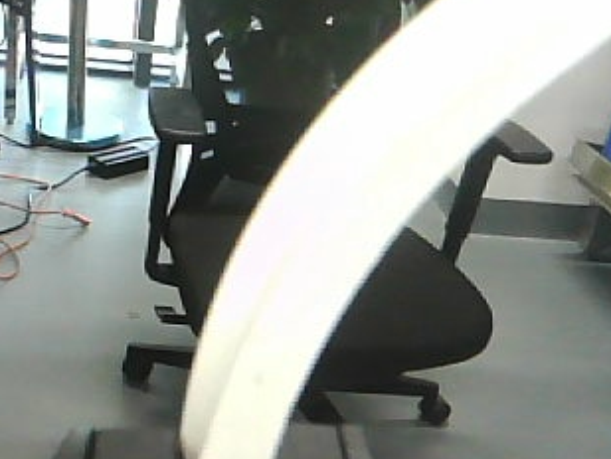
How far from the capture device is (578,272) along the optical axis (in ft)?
9.82

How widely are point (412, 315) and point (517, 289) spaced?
1.26m

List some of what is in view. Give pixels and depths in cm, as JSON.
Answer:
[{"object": "thin flat white arc strip", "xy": [378, 147], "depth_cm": 8.7}]

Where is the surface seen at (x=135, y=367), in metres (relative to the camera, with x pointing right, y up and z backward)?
(-0.357, -0.290, -2.047)

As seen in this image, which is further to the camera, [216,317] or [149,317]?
[149,317]

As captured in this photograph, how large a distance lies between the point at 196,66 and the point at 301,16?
22.1cm

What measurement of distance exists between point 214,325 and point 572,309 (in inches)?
108.90

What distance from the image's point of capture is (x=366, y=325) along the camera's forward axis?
61.31 inches

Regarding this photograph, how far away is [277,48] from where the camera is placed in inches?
74.17

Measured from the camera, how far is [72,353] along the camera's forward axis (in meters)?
2.15

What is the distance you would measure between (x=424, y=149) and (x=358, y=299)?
153.3cm

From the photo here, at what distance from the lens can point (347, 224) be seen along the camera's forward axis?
0.09m

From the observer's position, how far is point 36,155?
3185 millimetres

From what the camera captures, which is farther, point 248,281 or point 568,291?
point 568,291

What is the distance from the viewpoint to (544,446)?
2157 millimetres

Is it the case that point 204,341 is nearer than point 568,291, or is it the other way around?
point 204,341

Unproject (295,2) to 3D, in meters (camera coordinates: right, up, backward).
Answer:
(-0.020, 0.433, -1.883)

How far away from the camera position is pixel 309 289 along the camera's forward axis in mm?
86
